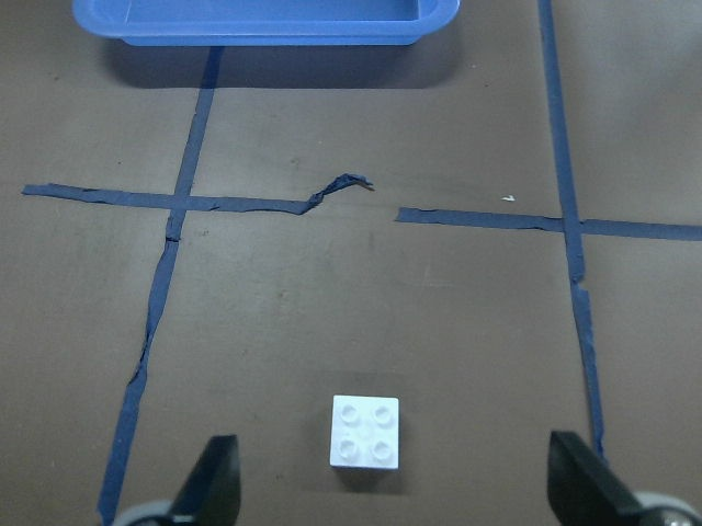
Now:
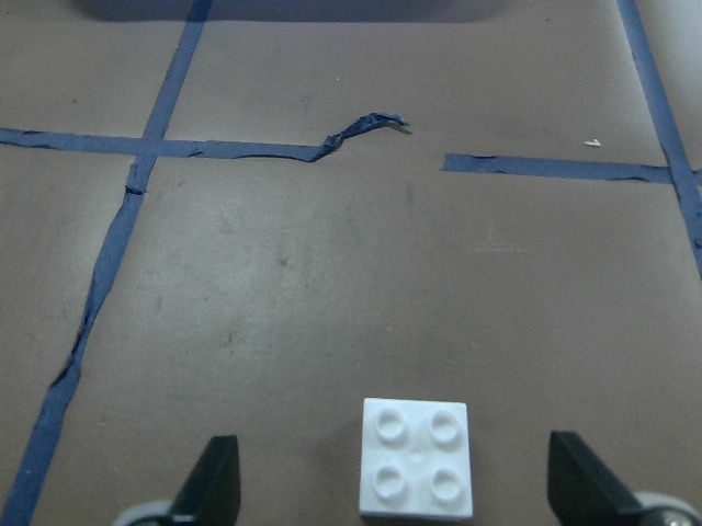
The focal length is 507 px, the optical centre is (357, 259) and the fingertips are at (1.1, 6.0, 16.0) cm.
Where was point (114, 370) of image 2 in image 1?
[169, 373]
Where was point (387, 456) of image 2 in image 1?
[347, 432]
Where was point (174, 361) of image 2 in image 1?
[209, 366]
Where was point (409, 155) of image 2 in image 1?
[372, 208]
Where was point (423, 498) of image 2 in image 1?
[368, 457]
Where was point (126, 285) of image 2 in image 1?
[172, 312]
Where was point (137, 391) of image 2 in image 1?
[186, 387]
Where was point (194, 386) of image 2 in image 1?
[224, 384]
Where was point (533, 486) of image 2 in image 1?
[440, 449]
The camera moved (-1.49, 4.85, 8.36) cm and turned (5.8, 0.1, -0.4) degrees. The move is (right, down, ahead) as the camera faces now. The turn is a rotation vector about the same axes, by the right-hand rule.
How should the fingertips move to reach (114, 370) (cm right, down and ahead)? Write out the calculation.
Same point in image 1: (169, 373)
Lens distortion: small
With the camera's turn undone = (169, 373) rotated by (-5.8, -0.1, 0.4) degrees = (162, 427)
Shift in y = 427 − 370 = 57 px
Pixels from centre = 427 − 259 = 168 px
Depth = (focal length × move down − pixels from centre × move ahead) / shift = (507 × 4.85 − 168 × 8.36) / 57 = (2458.95 − 1404.48) / 57 = 1054.47 / 57 = 18.5 cm
Right of the camera = (x − centre x) × depth / focal length = (114 − 357) × 18.5 / 507 = -8.9 cm
Down from the camera = (y − centre y) × depth / focal length = (370 − 259) × 18.5 / 507 = 4.1 cm
Offset = (right, down, depth) − fingertips = (-8.9, 4.1, 18.5) − (1.1, 6.0, 16.0) = (-10.0, -1.9, 2.5) cm
Between the fingers? no
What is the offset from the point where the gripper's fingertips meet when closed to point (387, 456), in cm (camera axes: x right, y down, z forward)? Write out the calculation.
Same point in image 1: (347, 432)
Lens distortion: small
With the camera's turn undone = (347, 432) rotated by (-5.8, -0.1, 0.4) degrees = (344, 491)
Shift in x = 344 − 387 = -43 px
Pixels from centre = 344 − 357 = -13 px
Depth = (focal length × move right − pixels from centre × move ahead) / shift = (507 × (-1.49) − (-13) × 8.36) / (-43) = (-755.43 − (-108.68)) / (-43) = -646.75 / (-43) = 15.0 cm
Right of the camera = (x − centre x) × depth / focal length = (387 − 357) × 15.0 / 507 = 0.9 cm
Down from the camera = (y − centre y) × depth / focal length = (456 − 259) × 15.0 / 507 = 5.8 cm
Offset = (right, down, depth) − fingertips = (0.9, 5.8, 15.0) − (1.1, 6.0, 16.0) = (-0.2, -0.2, -1.0) cm
Between the fingers? yes
